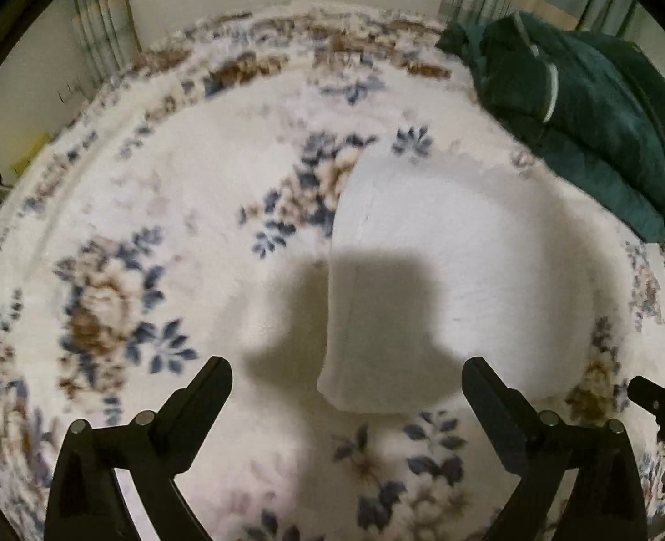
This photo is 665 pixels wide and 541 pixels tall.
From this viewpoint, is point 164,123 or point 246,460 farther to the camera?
point 164,123

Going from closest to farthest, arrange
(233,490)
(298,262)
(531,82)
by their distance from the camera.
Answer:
(233,490)
(298,262)
(531,82)

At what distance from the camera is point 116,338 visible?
0.627 ft

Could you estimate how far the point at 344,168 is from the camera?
0.949ft

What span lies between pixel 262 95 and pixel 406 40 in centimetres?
43.4

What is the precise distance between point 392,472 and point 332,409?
7.3cm

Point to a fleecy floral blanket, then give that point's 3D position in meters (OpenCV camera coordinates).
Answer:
[116, 296], at (-0.208, 0.023, 0.208)

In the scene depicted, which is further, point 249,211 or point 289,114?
point 289,114

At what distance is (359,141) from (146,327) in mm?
301

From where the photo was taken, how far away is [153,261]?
22.6cm

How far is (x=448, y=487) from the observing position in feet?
0.544

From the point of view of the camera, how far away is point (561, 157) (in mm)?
321

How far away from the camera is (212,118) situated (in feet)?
1.048

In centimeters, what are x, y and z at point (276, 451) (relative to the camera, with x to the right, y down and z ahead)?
(-4.3, 13.3, 17.2)

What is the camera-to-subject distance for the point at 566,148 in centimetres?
31.0

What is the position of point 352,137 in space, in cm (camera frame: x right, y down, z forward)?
(2.3, -16.2, 31.3)

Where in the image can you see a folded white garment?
[457, 278]

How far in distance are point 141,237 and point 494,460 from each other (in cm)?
40.1

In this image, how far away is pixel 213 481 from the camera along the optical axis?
0.151m
